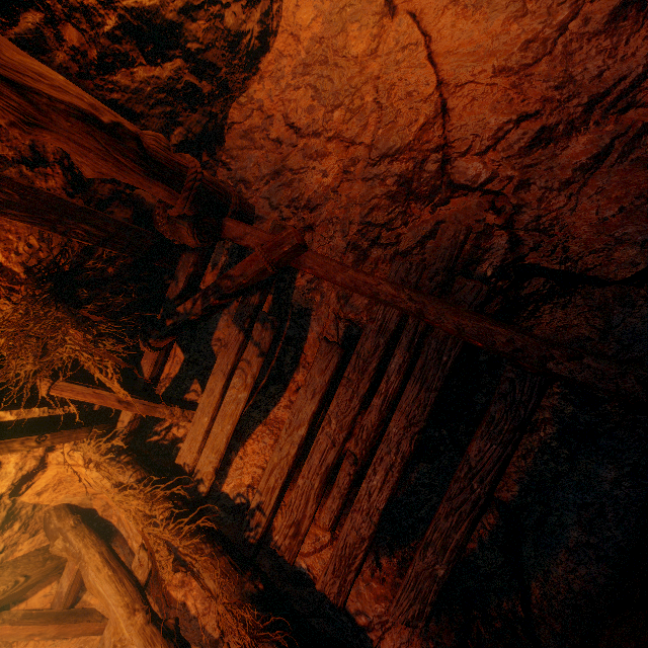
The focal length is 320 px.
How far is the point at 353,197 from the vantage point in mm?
3117

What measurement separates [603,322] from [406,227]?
5.14 ft

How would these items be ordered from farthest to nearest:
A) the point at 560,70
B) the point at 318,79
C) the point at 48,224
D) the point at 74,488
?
the point at 74,488 > the point at 318,79 > the point at 560,70 > the point at 48,224

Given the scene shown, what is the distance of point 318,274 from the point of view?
100 inches

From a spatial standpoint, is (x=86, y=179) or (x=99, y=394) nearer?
(x=86, y=179)

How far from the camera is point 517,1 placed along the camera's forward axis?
8.84 ft

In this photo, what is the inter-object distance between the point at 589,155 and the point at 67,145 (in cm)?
360

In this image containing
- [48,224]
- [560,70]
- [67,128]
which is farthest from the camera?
[560,70]

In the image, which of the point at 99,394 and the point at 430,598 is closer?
the point at 430,598

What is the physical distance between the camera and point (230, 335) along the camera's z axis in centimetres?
320

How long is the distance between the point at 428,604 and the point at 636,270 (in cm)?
259

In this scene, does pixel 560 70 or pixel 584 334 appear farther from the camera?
pixel 560 70

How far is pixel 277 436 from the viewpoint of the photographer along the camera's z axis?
311cm

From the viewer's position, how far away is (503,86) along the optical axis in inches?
99.6

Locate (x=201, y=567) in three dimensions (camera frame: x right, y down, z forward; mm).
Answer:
(-975, 1945, 2588)

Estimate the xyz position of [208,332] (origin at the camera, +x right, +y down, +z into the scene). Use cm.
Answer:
(-139, 10, 388)

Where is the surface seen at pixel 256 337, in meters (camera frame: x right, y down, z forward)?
(-0.64, 0.13, 3.06)

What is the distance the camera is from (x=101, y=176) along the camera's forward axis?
7.47 ft

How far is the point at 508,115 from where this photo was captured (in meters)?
2.51

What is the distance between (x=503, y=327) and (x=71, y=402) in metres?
3.80

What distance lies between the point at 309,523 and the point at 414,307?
195cm

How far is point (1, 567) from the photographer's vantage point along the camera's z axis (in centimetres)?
328

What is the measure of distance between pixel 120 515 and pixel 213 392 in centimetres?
199
